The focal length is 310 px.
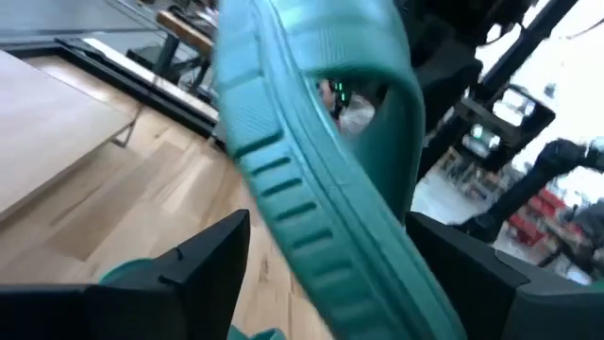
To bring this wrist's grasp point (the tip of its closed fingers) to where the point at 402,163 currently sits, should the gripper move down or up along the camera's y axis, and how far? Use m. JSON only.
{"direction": "up", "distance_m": 0.022}

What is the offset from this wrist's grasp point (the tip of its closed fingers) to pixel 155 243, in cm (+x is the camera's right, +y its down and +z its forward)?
(-18.4, 6.3, 24.5)

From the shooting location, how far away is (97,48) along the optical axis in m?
0.648

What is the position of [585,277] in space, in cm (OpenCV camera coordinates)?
(283.5, 105.1, 305.0)

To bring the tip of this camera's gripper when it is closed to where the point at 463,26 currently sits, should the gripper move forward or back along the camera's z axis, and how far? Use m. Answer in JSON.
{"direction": "forward", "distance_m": 0.123}

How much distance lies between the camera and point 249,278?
0.397 m

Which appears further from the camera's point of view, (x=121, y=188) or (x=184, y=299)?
(x=121, y=188)

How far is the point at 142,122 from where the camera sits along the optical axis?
0.555 meters

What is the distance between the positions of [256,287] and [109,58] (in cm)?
58.8

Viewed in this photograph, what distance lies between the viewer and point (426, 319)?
0.059 metres

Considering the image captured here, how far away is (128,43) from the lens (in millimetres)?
3307

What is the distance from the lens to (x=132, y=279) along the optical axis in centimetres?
6.2

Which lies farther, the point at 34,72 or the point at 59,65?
the point at 59,65

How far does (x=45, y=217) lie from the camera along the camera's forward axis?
300 mm

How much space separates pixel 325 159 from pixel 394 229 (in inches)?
0.80

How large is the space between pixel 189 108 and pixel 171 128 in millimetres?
106

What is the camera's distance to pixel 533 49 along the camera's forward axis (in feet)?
1.863

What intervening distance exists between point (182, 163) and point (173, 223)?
154mm

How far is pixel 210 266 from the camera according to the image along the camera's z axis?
72 millimetres

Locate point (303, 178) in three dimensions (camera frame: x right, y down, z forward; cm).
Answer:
(0.0, 0.1, 6.4)

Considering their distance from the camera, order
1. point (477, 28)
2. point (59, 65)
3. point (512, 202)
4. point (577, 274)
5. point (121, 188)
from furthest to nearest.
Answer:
point (577, 274) > point (512, 202) > point (59, 65) > point (121, 188) > point (477, 28)

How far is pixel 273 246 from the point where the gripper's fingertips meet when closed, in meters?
0.389

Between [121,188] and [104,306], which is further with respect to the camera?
[121,188]

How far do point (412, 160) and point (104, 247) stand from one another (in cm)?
33.4

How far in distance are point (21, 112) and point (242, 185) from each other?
0.324 metres

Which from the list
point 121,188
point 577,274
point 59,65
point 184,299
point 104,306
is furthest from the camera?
point 577,274

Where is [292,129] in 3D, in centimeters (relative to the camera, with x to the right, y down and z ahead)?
(-0.3, -0.9, 6.6)
